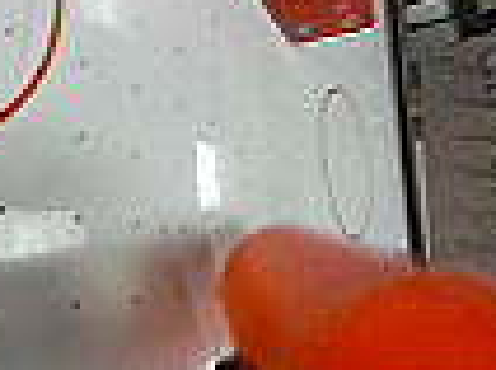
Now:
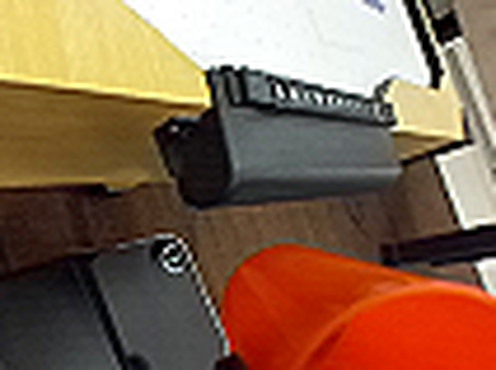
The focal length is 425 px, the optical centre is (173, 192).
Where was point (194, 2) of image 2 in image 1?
out of view
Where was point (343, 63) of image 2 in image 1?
out of view
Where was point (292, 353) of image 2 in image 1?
moved
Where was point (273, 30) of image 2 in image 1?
out of view
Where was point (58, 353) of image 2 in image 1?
out of view
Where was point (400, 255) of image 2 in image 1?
hidden
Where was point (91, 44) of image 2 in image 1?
out of view
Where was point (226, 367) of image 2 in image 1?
on the gripper
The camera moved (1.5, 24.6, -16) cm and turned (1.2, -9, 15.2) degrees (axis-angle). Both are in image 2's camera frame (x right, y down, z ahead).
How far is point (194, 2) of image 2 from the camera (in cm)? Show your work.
Same point in image 1: out of view, so can't triangulate
Estimated depth ≈ 27.0 cm
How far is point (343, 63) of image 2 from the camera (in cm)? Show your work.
Same point in image 1: out of view, so can't triangulate
Estimated depth ≈ 40.5 cm
